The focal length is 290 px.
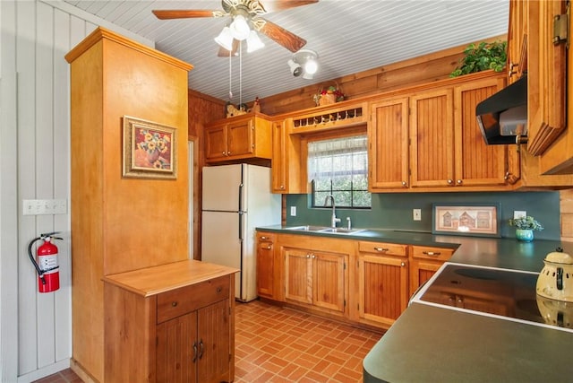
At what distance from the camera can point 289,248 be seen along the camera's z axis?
3.29 m

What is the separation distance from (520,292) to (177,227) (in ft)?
7.12

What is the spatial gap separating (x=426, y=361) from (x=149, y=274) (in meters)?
1.79

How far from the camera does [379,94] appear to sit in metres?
2.97

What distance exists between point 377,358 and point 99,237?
1.95m

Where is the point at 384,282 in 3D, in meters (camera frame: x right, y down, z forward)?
(0.91, 0.84, 2.67)

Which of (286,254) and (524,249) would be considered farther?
(286,254)

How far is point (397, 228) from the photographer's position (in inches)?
123

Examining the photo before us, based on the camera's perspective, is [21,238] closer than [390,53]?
Yes

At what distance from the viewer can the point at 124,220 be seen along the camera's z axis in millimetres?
2006

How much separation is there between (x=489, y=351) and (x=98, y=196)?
7.27 feet

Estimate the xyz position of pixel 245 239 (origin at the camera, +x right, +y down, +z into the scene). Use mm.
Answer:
(-498, 591, 3502)

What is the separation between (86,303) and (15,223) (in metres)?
0.74

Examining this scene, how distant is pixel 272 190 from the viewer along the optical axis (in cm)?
385

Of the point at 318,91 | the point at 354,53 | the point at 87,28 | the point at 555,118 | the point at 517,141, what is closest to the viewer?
the point at 555,118

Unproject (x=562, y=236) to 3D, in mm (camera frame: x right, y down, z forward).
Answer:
(2283, 370, 2367)

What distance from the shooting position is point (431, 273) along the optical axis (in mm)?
2418

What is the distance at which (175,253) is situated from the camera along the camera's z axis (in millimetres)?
2303

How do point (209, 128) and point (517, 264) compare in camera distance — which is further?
point (209, 128)

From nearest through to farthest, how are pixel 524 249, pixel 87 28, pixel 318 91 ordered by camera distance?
pixel 524 249 < pixel 87 28 < pixel 318 91

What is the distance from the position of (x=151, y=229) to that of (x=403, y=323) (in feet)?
6.18

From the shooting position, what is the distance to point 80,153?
2154mm

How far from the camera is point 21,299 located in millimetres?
2049
